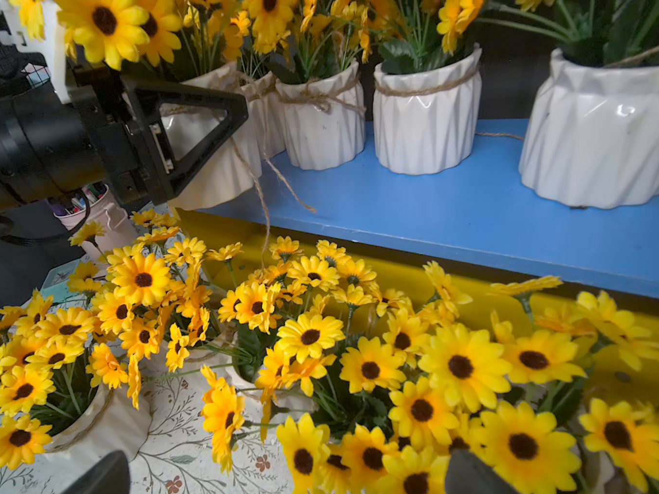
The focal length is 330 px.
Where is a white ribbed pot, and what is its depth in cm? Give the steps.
Position in the image: (613, 119)
Edges: (627, 68), (631, 204)
Apparent span = √((631 - 627)² + (204 - 68)²) = 136 px
True span ≈ 8.2 cm
Distance from the camera = focal length × true span / apparent span = 330 × 8.2 / 136 = 19.9 cm
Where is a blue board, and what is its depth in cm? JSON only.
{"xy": [467, 215], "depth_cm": 25.7}
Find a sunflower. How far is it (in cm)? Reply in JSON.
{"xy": [528, 455], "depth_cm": 15.4}
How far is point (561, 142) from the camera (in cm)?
22.1
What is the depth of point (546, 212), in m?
0.239
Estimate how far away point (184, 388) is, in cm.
38.5
